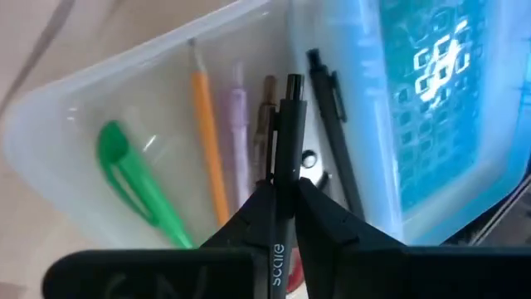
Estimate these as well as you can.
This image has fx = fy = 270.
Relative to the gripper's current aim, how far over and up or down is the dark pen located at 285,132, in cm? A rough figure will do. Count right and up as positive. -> 0, 3
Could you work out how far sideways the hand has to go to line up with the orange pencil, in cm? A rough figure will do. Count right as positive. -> -4
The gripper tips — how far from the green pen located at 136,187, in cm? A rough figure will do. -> 7
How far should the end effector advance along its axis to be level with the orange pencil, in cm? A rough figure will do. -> 3
